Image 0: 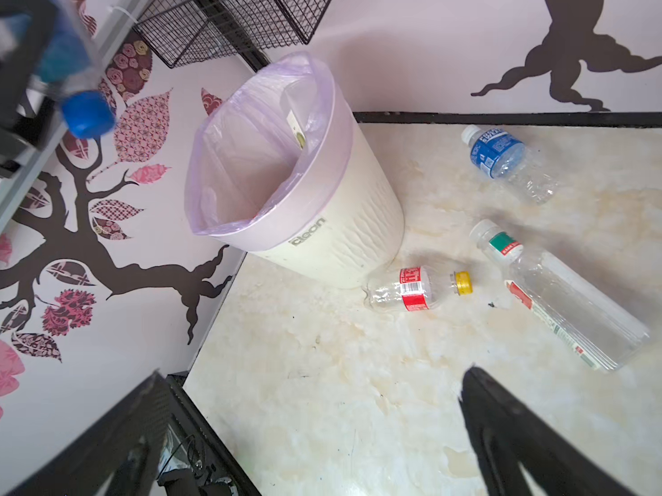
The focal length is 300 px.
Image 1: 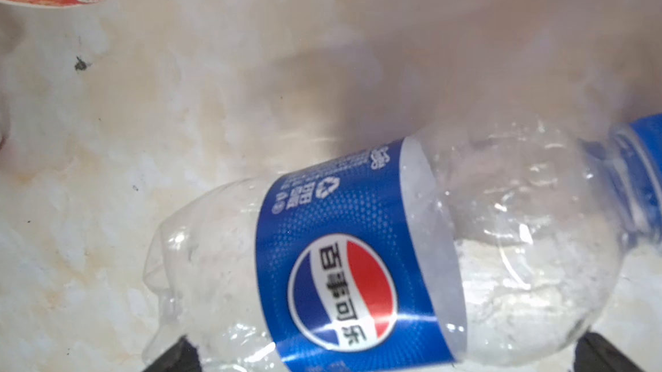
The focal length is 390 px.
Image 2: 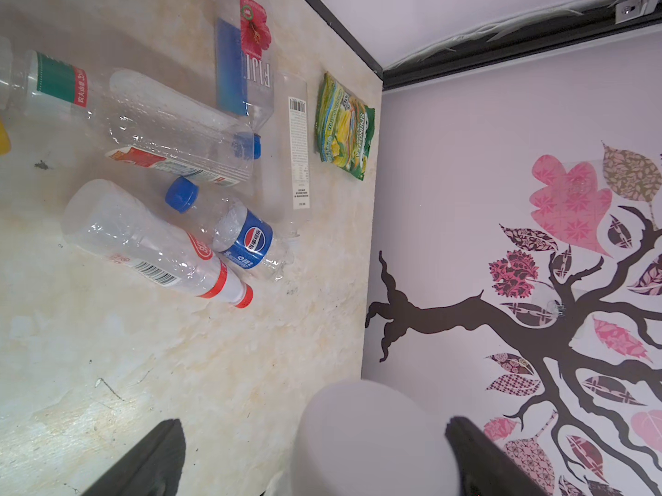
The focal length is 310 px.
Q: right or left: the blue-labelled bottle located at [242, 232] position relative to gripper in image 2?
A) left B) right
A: A
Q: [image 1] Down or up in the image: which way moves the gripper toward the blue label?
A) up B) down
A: A
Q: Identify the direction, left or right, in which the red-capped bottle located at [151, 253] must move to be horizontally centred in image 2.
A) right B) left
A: A
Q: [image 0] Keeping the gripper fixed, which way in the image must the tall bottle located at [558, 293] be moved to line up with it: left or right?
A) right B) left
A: B
